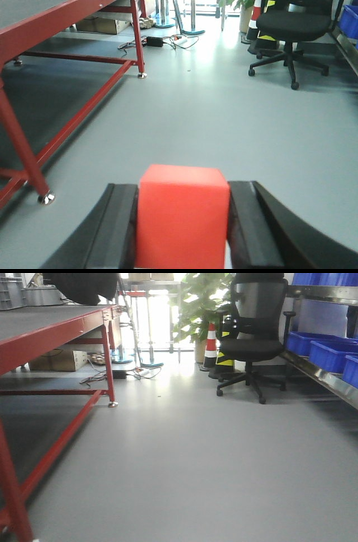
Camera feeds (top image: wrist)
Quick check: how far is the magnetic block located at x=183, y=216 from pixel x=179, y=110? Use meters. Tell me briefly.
1.85 meters
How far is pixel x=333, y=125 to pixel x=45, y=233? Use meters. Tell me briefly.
Looks like 1.70 meters.
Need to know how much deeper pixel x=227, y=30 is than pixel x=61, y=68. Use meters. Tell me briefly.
By about 0.82 meters.
